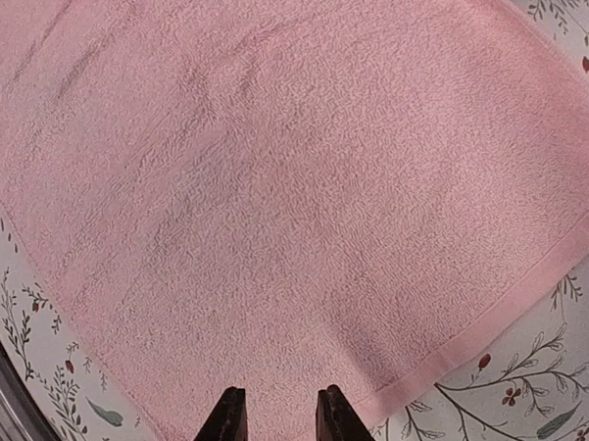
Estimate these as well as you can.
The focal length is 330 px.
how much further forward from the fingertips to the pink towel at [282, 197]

0.074 m.

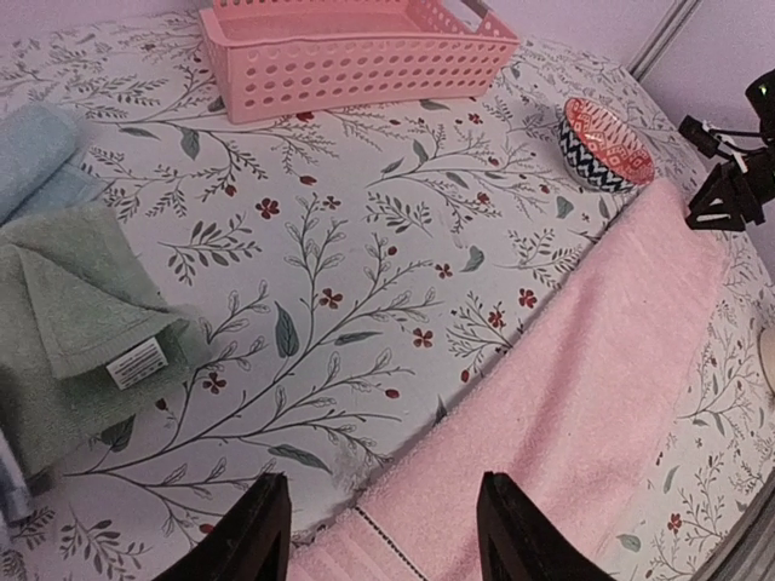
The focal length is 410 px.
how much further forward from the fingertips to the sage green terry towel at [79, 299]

0.096 m.

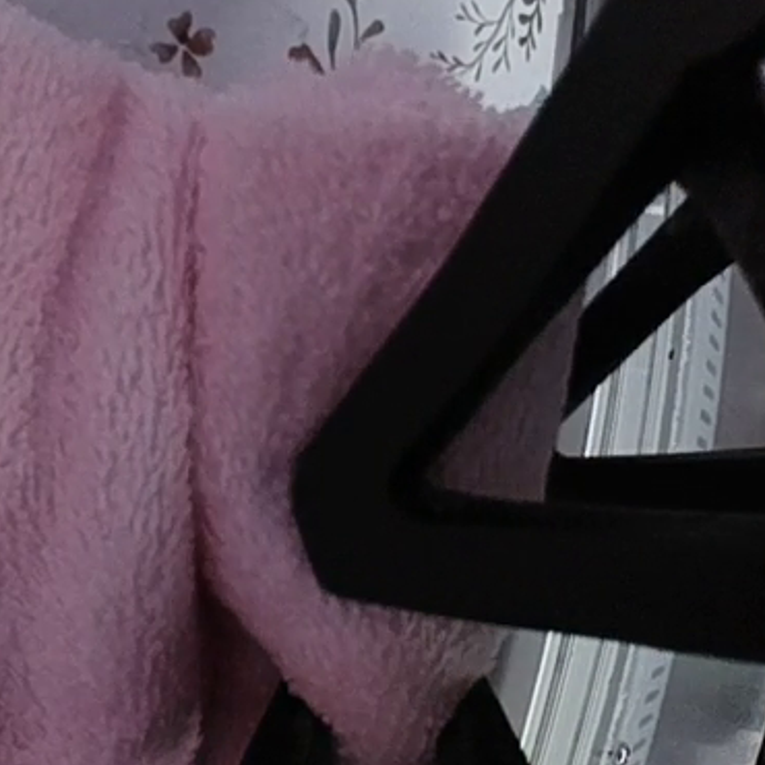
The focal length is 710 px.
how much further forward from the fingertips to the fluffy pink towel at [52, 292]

0.011 m.

